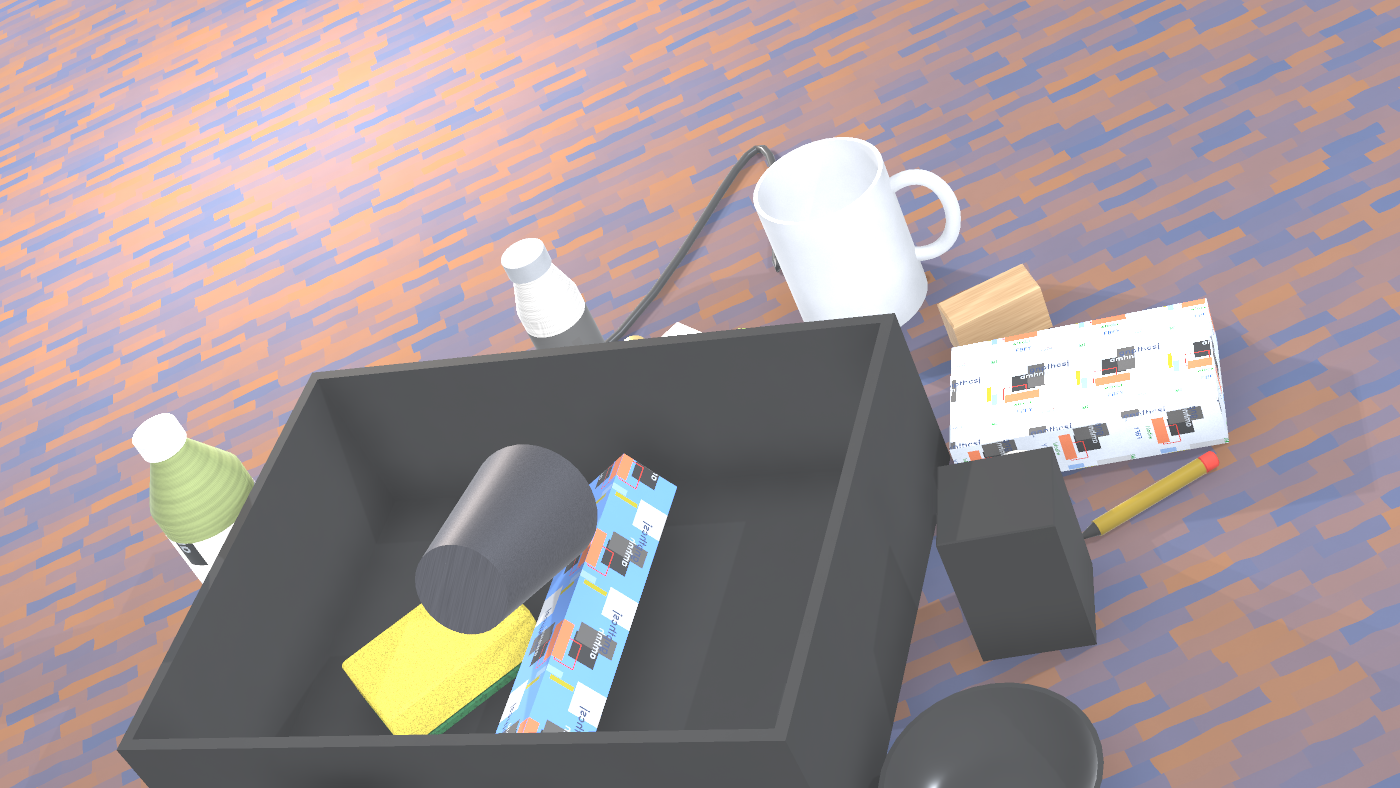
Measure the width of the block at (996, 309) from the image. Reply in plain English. A grasp on the block at (996, 309) requires a jaw opening of about 0.04 m.
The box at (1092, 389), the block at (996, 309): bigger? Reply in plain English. In the comparison of the box at (1092, 389) and the block at (996, 309), the larger is the box.
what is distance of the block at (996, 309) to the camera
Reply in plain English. Judging by eye, the block at (996, 309) is 1.29 m from the camera.
